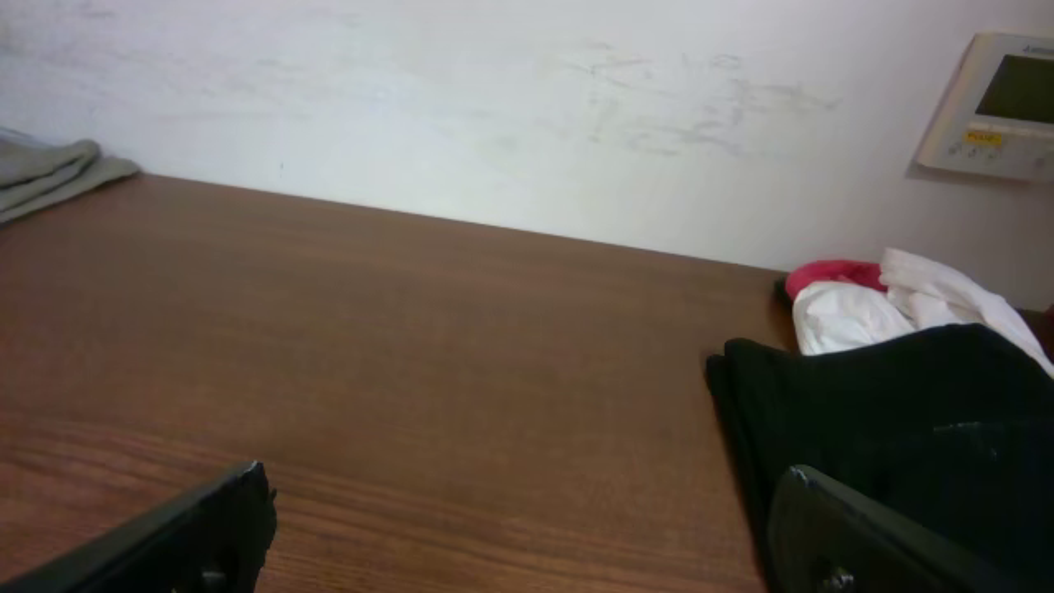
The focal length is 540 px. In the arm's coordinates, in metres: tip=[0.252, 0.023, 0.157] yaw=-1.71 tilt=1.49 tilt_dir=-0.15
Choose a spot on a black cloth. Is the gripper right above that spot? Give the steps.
Black cloth: at (913, 414)
Going straight down, the gripper lands: below the image
Offset right in the image ≈ 0.289 m
Offset up in the image ≈ 0.215 m
Image right, in the arm's axes = (cos(yaw), sin(yaw)) = (cos(-1.71), sin(-1.71)) = (-0.139, -0.990)
Image up, in the arm's axes = (-sin(yaw), cos(yaw)) = (0.990, -0.139)
Move = offset right × image right + offset up × image up = 0.289 × (-0.139, -0.990) + 0.215 × (0.990, -0.139) = (0.173, -0.316) m
Target = tip + move = (0.252, 0.023) + (0.173, -0.316) = (0.425, -0.293) m
Distance to move = √(0.173² + (-0.316)²) = 0.360 m
Lined up (within 0.02 m)? 0.360 ≥ 0.02, so no
